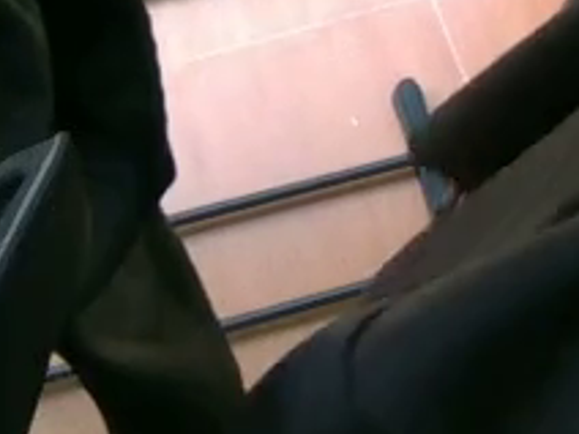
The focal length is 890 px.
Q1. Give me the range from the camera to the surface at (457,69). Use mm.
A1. approx. 1350 mm

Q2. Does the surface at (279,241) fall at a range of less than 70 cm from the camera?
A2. nope

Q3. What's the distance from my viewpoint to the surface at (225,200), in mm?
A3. approx. 1287 mm

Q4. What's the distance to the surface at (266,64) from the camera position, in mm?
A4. approx. 1350 mm

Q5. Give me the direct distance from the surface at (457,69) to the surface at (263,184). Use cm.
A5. approx. 34.9 cm

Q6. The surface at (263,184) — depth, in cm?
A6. approx. 129.5 cm

